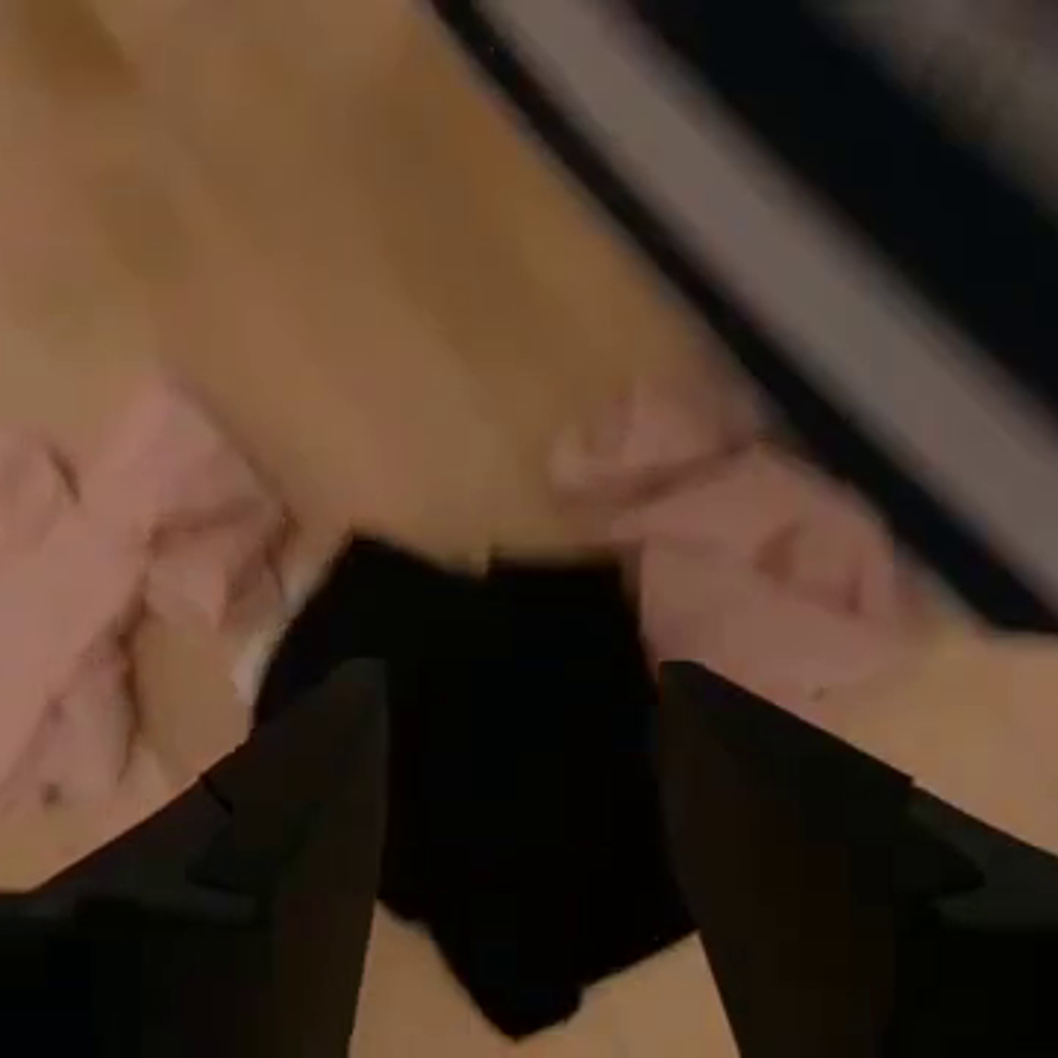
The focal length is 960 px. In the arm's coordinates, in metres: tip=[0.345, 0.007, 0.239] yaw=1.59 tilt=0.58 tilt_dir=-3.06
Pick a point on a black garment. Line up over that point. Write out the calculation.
Black garment: pixel (483, 733)
Where the gripper would land: (488, 729)
Offset right in the picture ≈ -0.001 m
Offset up in the picture ≈ -0.001 m
Picture right, in the arm's axes = (cos(yaw), sin(yaw)) = (cos(1.59), sin(1.59)) = (-0.019, 1.000)
Picture up, in the arm's axes = (-sin(yaw), cos(yaw)) = (-1.000, -0.019)
Move = offset right × picture right + offset up × picture up = -0.001 × (-0.019, 1.000) + (-0.001) × (-1.000, -0.019) = (0.001, -0.001) m
New position = tip + move = (0.345, 0.007) + (0.001, -0.001) = (0.346, 0.006) m
Length of the move = √(0.001² + (-0.001)²) = 0.001 m
Lined up to begin with (within 0.02 m)? 0.001 < 0.02, so yes
